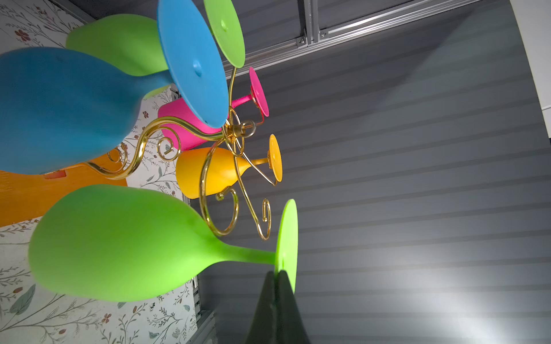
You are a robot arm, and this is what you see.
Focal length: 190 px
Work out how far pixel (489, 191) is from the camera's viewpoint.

0.467 metres

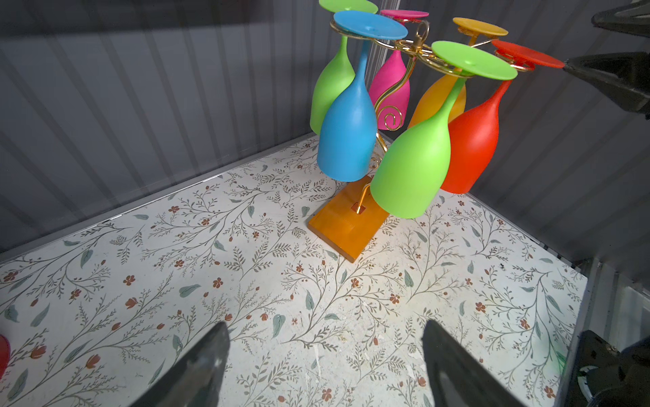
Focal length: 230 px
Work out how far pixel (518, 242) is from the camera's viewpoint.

0.531 metres

